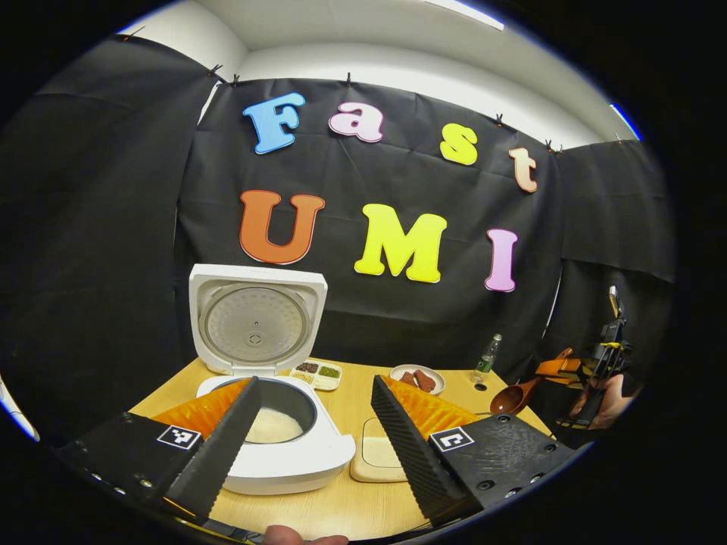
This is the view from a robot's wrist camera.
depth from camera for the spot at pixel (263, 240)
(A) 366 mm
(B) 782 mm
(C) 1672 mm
B
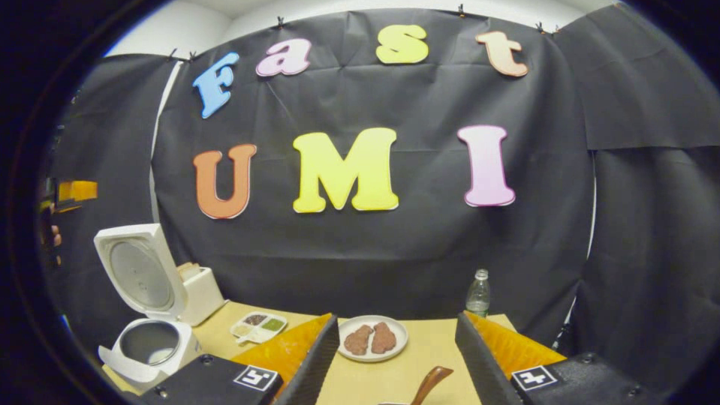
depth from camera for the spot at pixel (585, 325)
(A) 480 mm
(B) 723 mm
A
